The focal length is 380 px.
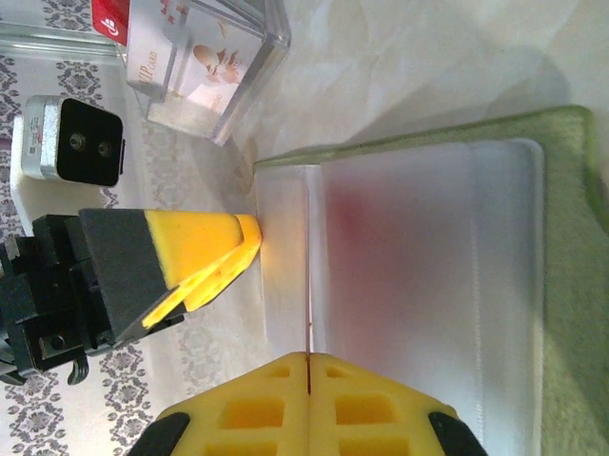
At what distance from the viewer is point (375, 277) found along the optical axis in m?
0.116

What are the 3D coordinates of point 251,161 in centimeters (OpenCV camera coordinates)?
(-3.0, -3.9, 20.9)

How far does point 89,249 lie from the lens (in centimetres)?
15.2

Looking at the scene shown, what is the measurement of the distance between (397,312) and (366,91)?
0.070 meters

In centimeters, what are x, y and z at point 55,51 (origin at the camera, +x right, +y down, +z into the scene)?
(-46.7, -33.9, 69.4)

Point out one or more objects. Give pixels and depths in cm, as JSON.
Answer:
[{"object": "sleeve", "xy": [428, 286], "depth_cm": 9.8}, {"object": "holder", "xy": [204, 67], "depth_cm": 18.0}]

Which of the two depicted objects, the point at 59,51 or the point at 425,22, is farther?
the point at 59,51

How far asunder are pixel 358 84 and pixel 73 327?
158 millimetres

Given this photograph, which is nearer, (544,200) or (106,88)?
(544,200)

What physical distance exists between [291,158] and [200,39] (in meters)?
0.066

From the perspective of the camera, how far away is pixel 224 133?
0.762ft

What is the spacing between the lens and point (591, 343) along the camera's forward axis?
6.9cm

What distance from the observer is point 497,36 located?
81 millimetres

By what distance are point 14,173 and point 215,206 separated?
0.402ft

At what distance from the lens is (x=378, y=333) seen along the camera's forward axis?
118 millimetres

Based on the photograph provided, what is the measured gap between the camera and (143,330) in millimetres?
167

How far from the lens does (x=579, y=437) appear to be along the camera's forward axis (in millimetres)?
73

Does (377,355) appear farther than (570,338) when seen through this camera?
Yes
